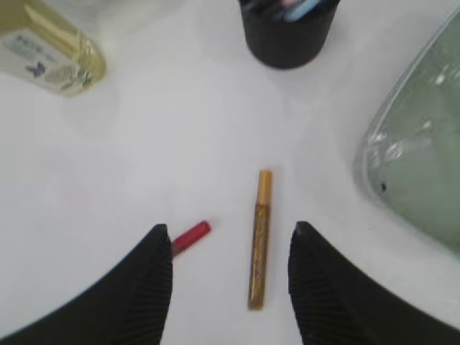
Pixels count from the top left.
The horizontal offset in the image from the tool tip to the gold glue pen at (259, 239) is 3.0 cm right.
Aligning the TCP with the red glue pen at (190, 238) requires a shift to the left.
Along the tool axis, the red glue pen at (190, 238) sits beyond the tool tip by 16.9 cm.
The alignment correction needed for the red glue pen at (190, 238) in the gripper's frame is 3.2 cm left and 12.9 cm down.
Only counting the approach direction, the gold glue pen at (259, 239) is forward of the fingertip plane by 15.8 cm.
